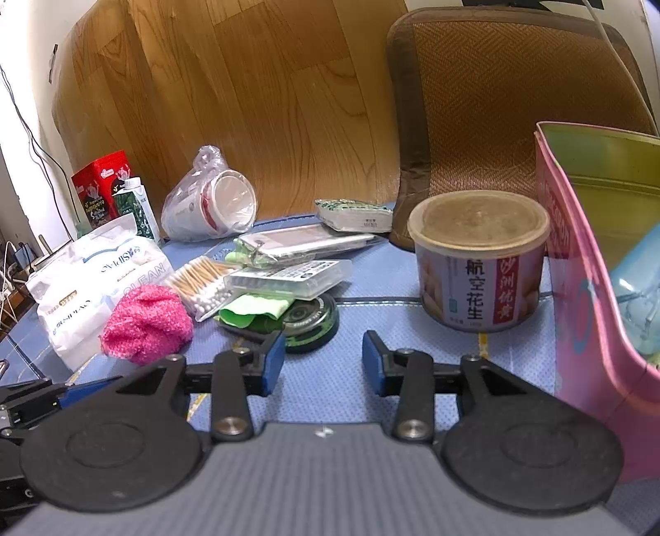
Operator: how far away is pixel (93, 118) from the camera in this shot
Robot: about 45.5 cm
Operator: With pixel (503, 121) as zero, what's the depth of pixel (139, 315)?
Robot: about -9.2 cm
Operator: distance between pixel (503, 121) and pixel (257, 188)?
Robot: about 35.4 cm
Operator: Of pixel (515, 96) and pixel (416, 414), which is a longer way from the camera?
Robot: pixel (515, 96)
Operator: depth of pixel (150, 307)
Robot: about 19.4 cm
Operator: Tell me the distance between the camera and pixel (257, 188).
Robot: about 45.4 cm
